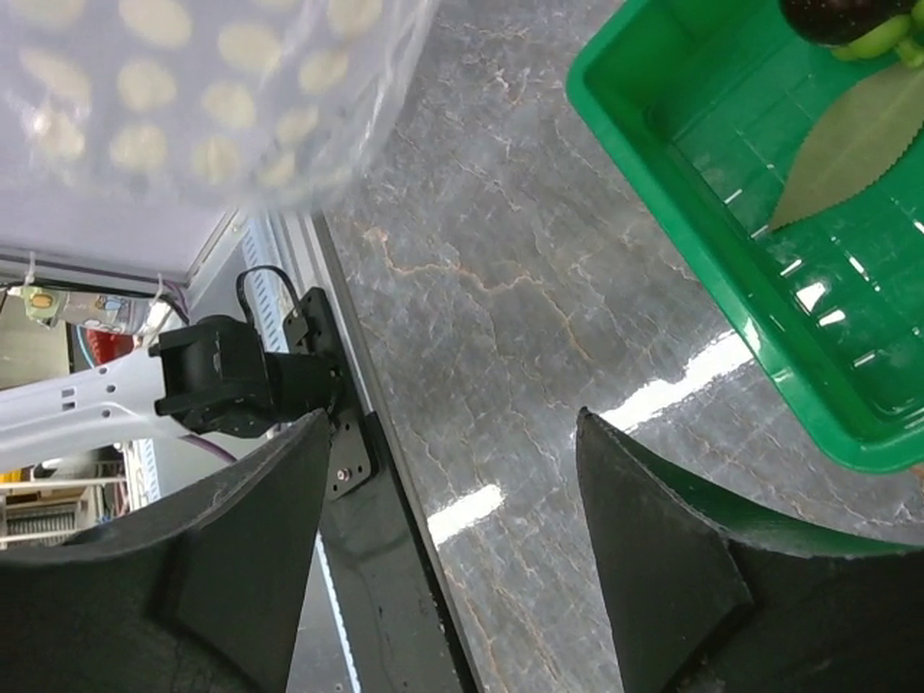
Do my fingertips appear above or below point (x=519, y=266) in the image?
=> below
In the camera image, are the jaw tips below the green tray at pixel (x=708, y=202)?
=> yes
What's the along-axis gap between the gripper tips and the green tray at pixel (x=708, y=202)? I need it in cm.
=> 17.5
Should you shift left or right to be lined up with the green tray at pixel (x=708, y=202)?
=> right
